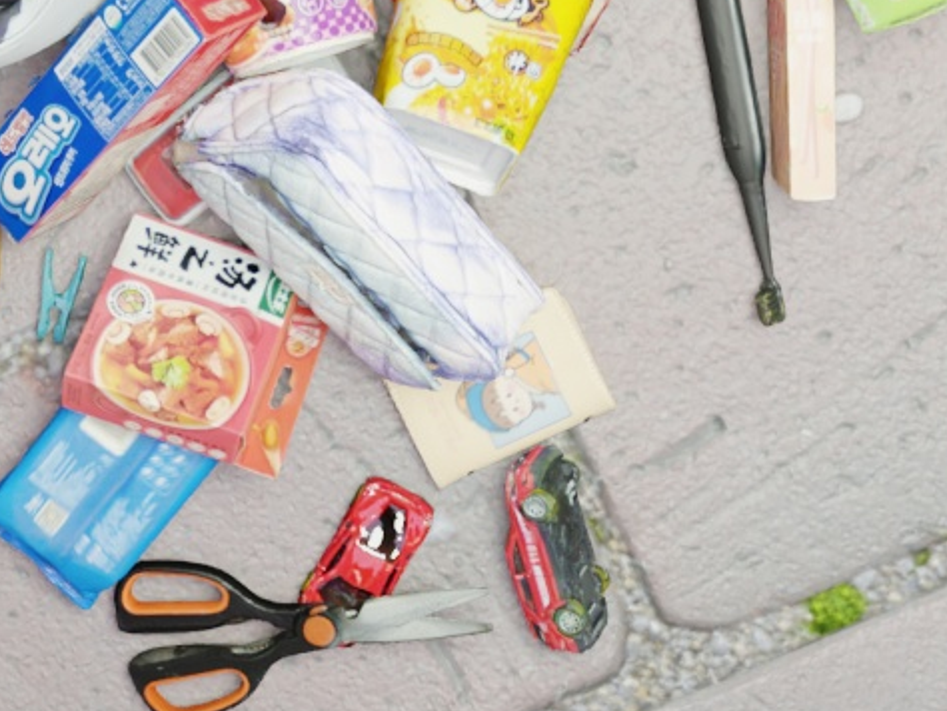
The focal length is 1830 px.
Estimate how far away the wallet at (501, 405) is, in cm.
106.0
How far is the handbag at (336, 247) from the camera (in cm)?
97.5
